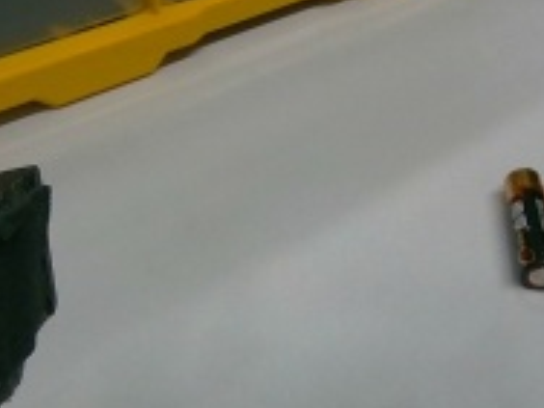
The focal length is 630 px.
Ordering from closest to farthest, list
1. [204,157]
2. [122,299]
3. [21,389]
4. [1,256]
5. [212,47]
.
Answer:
[1,256] < [21,389] < [122,299] < [204,157] < [212,47]

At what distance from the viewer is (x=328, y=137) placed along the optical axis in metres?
0.272

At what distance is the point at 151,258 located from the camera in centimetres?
22.4

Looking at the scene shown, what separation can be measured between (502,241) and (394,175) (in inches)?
1.98

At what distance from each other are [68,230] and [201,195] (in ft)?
0.165

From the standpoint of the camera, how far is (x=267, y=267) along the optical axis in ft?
0.727

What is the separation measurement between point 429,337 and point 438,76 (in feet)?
0.503

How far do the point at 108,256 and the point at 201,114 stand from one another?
8.6 centimetres

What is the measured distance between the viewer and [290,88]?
0.298m

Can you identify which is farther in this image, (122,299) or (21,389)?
(122,299)

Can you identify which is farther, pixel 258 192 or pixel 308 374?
pixel 258 192

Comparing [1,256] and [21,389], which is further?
[21,389]

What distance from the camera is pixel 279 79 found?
30.3 cm

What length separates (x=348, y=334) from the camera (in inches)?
7.99

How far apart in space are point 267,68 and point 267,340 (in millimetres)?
154

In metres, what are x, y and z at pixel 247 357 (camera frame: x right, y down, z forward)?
(-0.007, 0.047, 0.197)

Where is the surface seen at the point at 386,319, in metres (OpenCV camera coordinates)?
(0.038, 0.038, 0.206)

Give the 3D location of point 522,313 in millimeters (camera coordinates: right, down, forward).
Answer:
(84, 37, 208)

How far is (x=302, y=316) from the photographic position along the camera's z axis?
208 millimetres

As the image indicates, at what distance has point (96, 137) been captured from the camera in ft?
0.886

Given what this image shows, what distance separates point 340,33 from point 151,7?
102mm

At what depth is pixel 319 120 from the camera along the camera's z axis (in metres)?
0.281

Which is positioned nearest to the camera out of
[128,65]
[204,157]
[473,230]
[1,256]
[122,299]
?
[1,256]
